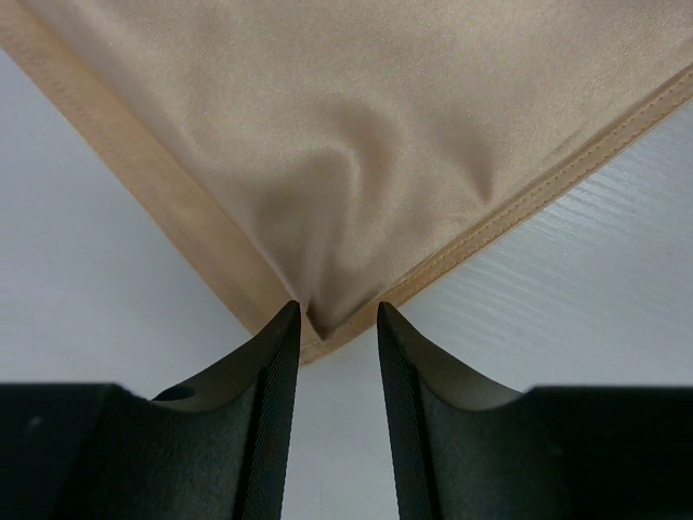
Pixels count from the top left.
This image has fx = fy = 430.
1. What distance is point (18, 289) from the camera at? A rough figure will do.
8 in.
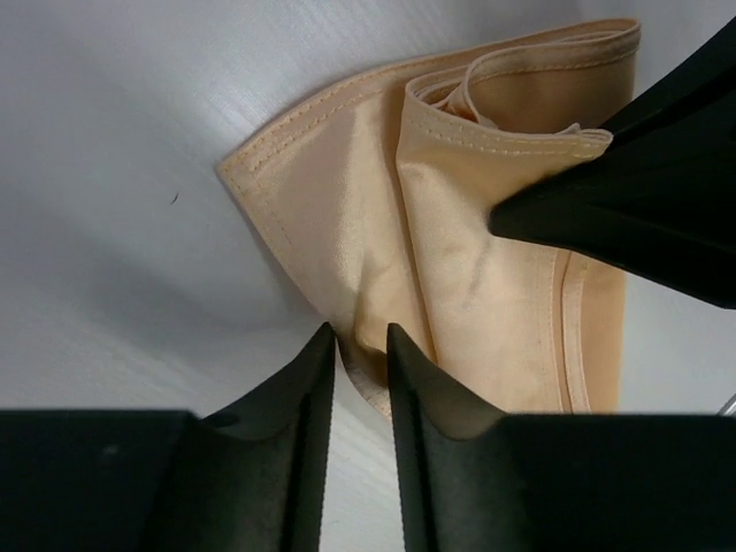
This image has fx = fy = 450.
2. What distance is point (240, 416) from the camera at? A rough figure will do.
3 in.
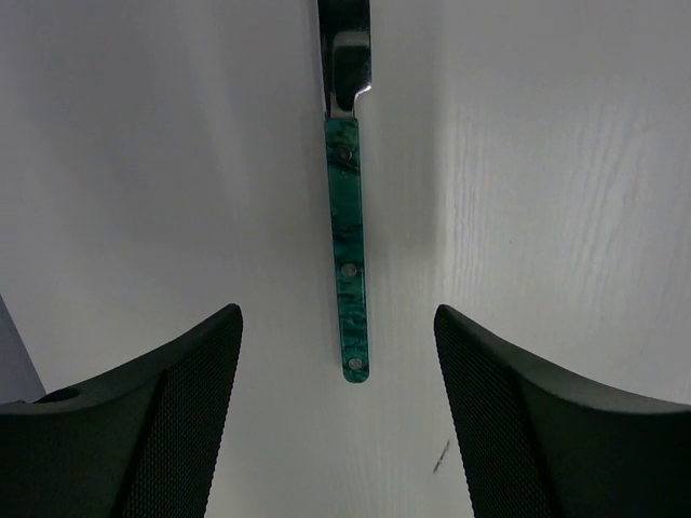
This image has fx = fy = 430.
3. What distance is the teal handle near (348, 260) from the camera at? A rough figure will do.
7 in.
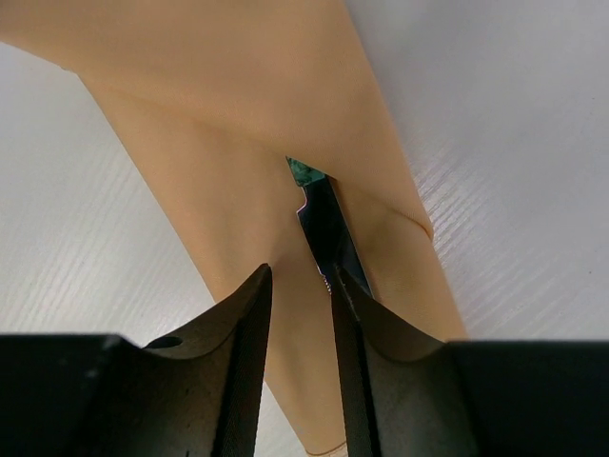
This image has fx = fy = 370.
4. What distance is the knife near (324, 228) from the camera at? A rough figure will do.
6 in.
